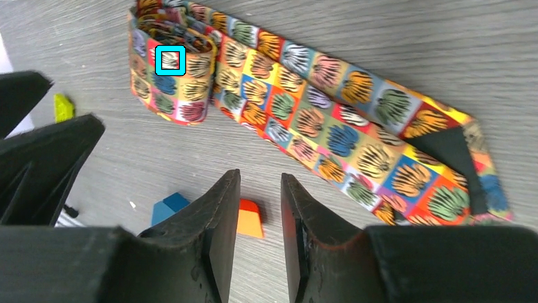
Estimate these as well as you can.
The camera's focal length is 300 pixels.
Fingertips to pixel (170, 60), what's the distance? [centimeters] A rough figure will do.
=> 10
